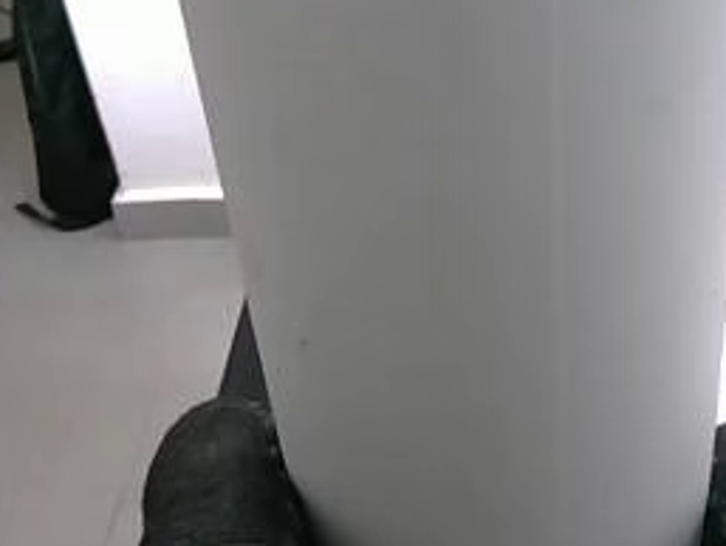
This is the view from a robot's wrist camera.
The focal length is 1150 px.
Prompt: How far does point (583, 321) lie from the point of view of this shot in cm?
Response: 6.9 centimeters.

Prompt: i need the depth for point (391, 428)
I need it in cm.
Response: 7.3 centimeters.

Prompt: Can you tell how far point (266, 154) is from the camera in cm?
Response: 6.9 centimeters.

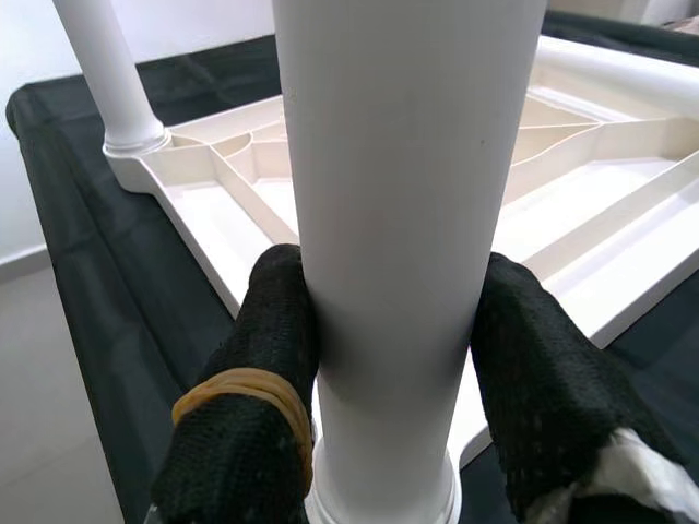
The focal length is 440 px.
Prompt: How far does the leg at (404, 217) lie from the point of view of this shot in cm?
Response: 6.4 centimeters.

Prompt: i need the depth for point (128, 299)
I need it in cm.
Response: 25.4 centimeters.

Prompt: Can you tell how far point (102, 99) is from the camera in cm?
Response: 28.2 centimeters.

